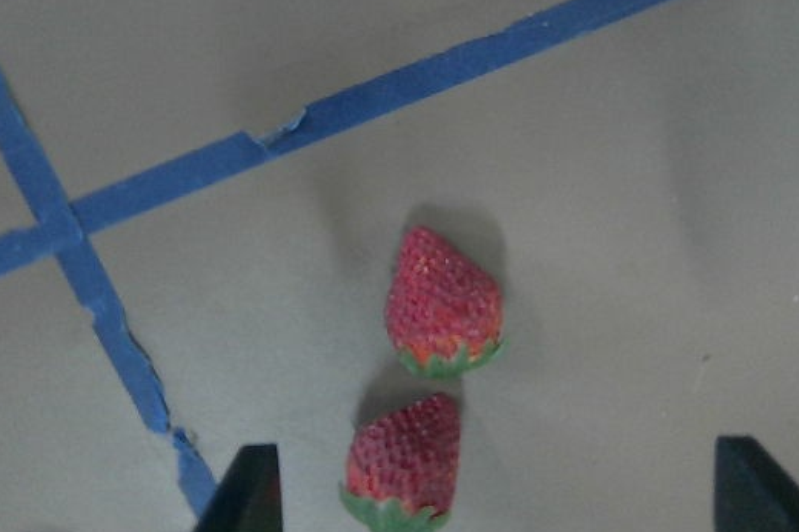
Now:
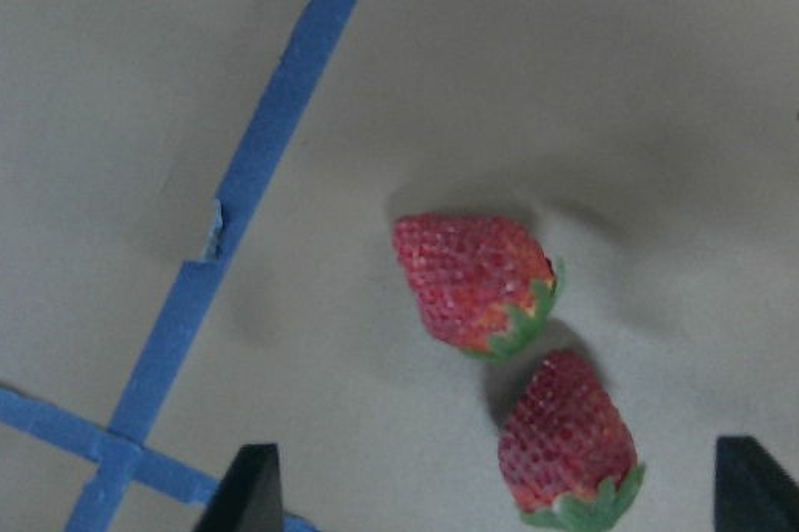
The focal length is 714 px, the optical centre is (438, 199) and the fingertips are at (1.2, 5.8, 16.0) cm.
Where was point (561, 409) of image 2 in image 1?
[430, 438]
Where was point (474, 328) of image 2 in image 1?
[429, 341]
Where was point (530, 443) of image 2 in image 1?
[395, 446]
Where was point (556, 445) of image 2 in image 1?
[414, 460]
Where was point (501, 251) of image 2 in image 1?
[484, 304]
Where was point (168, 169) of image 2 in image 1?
[290, 61]
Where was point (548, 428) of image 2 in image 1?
[415, 445]
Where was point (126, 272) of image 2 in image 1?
[194, 105]
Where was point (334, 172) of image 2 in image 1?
[399, 158]
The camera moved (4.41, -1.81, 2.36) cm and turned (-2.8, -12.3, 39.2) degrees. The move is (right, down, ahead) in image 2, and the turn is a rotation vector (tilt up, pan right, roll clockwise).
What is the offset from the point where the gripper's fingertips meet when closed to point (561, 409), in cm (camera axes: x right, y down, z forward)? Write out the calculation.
Same point in image 1: (430, 438)
Lens distortion: small
Corrected for the turn = (430, 438) rotated by (2.8, 12.3, -39.2) degrees = (720, 310)
Shift in x = 720 − 561 = 159 px
Pixels from centre = 720 − 438 = 282 px
Depth = (focal length × move right − pixels from centre × move ahead) ÷ shift = (714 × 4.41 − 282 × 2.36) ÷ 159 = (3148.74 − 665.52) ÷ 159 = 2483.22 ÷ 159 = 15.6 cm
Right of the camera = (x − centre x) × depth ÷ focal length = (561 − 438) × 15.6 ÷ 714 = 2.7 cm
Down from the camera = (y − centre y) × depth ÷ focal length = (409 − 199) × 15.6 ÷ 714 = 4.6 cm
Offset = (right, down, depth) − fingertips = (2.7, 4.6, 15.6) − (1.2, 5.8, 16.0) = (1.5, -1.2, -0.4) cm
Is that point where the fingertips would close? maybe
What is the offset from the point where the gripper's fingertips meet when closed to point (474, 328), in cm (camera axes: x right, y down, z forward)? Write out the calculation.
Same point in image 1: (429, 341)
Lens distortion: small
Corrected for the turn = (429, 341) rotated by (2.8, 12.3, -39.2) degrees = (655, 233)
Shift in x = 655 − 474 = 181 px
Pixels from centre = 655 − 438 = 217 px
Depth = (focal length × move right − pixels from centre × move ahead) ÷ shift = (714 × 4.41 − 217 × 2.36) ÷ 181 = (3148.74 − 512.12) ÷ 181 = 2636.62 ÷ 181 = 14.6 cm
Right of the camera = (x − centre x) × depth ÷ focal length = (474 − 438) × 14.6 ÷ 714 = 0.7 cm
Down from the camera = (y − centre y) × depth ÷ focal length = (328 − 199) × 14.6 ÷ 714 = 2.6 cm
Offset = (right, down, depth) − fingertips = (0.7, 2.6, 14.6) − (1.2, 5.8, 16.0) = (-0.5, -3.2, -1.4) cm
Is that point where the fingertips would close? no
